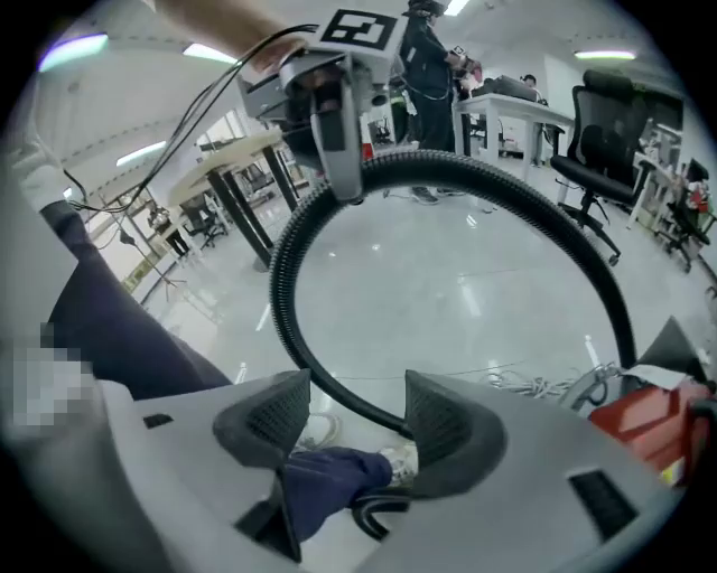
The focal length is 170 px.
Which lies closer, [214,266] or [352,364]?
[352,364]

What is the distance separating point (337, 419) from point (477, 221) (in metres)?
1.24

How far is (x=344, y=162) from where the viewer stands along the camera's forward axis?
0.377 feet

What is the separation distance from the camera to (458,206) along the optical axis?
105.4 cm

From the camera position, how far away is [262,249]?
1041 mm

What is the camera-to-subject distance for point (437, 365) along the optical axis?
0.46 m

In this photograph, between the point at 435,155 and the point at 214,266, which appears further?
the point at 214,266

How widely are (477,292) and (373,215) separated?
3.166 ft

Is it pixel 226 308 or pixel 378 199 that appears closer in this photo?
pixel 226 308

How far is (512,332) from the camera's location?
0.44 m

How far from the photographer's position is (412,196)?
4.410 ft

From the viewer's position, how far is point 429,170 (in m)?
0.12

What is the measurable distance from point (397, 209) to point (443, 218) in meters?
0.38

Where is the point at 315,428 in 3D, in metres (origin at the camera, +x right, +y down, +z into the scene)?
(-0.116, 0.383, 0.394)

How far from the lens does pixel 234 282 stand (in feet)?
3.77

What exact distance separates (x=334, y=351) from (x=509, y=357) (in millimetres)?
578

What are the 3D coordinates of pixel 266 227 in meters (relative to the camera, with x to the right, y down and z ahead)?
(-1.101, -0.782, 1.842)

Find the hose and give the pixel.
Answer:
(318, 375)
